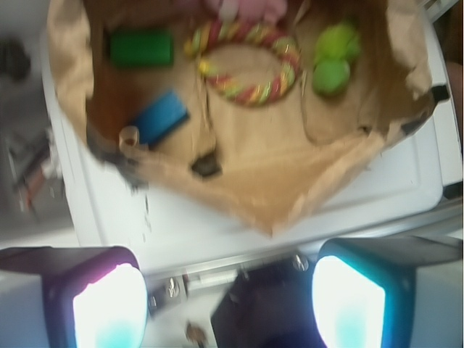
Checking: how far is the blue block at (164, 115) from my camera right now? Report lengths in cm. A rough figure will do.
27 cm
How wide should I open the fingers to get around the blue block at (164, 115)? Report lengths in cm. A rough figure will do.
4 cm
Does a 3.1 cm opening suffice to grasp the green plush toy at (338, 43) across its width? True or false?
False
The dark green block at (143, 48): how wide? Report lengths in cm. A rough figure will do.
4 cm
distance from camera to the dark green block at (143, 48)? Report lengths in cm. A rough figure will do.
26 cm
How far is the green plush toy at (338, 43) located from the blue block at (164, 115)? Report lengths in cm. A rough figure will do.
20 cm
